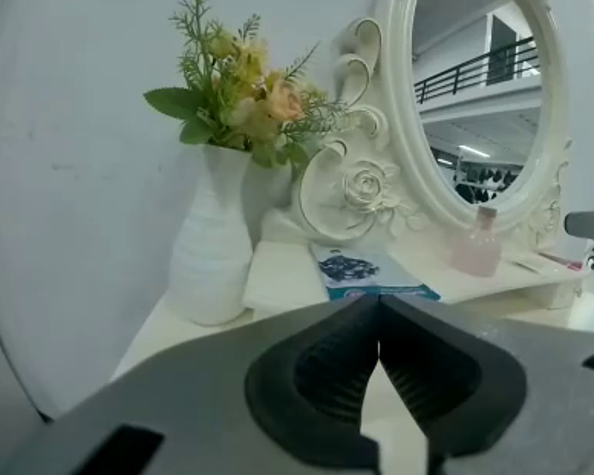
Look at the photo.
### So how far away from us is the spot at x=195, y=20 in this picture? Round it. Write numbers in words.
fourteen centimetres

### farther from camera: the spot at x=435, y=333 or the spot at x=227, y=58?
the spot at x=227, y=58

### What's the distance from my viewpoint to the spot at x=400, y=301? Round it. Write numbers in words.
ten centimetres

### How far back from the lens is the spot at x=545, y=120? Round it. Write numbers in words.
twenty-nine centimetres

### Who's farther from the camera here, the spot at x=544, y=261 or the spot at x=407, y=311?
the spot at x=544, y=261

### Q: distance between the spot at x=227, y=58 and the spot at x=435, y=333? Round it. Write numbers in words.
twenty-three centimetres

